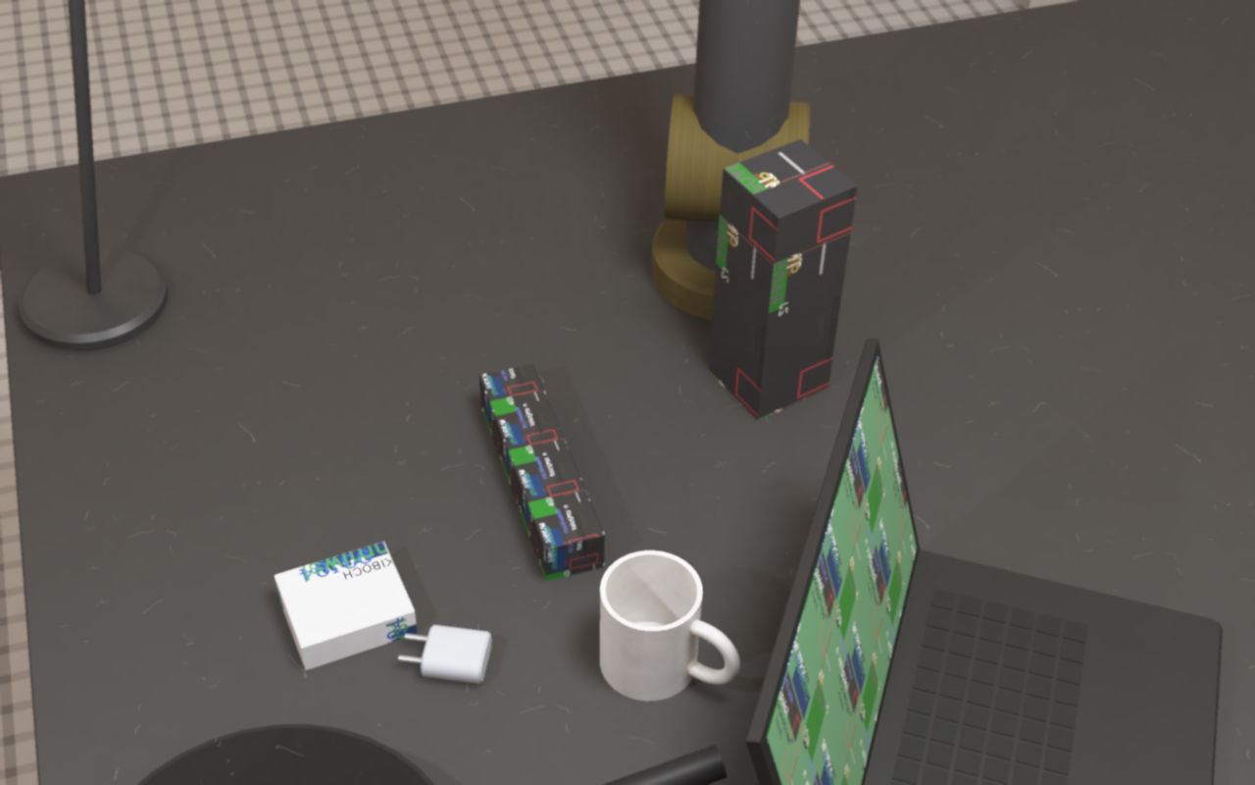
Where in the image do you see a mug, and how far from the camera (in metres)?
[662, 649], 1.105 metres

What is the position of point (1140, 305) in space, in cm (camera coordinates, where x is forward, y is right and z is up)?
(145.4, 45.2, 7.6)

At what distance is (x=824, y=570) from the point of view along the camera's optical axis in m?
0.989

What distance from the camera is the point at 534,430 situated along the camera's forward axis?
127.8 centimetres

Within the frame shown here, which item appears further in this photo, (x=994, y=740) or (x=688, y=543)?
(x=688, y=543)

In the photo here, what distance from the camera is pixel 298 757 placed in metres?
1.076

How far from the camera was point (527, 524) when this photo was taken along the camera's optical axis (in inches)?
49.14

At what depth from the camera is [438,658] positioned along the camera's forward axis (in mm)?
1143

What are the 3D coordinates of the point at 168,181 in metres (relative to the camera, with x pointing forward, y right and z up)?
(1.557, -0.433, 0.199)

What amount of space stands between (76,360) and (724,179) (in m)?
0.566

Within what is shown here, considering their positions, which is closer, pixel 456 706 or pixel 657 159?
pixel 456 706

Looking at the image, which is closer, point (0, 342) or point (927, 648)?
point (927, 648)

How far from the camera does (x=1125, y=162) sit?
1606 mm

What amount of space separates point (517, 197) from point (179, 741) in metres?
0.634

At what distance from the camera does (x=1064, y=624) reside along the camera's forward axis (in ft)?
3.886

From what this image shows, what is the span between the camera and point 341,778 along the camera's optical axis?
3.530 ft

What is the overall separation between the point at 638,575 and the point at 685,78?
0.710m

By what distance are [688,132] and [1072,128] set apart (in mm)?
501
